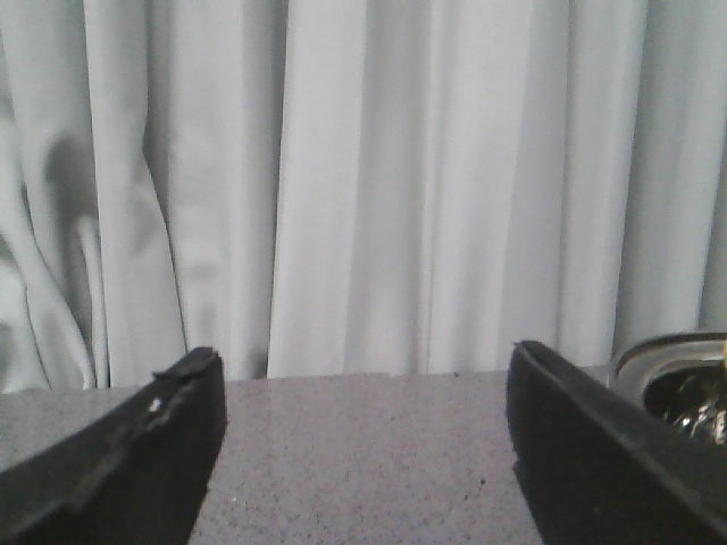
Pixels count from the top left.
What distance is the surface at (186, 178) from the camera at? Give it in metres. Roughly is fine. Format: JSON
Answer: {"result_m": 0.56}
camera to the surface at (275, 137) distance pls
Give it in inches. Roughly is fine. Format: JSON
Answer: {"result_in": 22}
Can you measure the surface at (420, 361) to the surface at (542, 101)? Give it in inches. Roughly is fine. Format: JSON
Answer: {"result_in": 12}
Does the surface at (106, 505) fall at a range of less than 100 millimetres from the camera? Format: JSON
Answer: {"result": true}
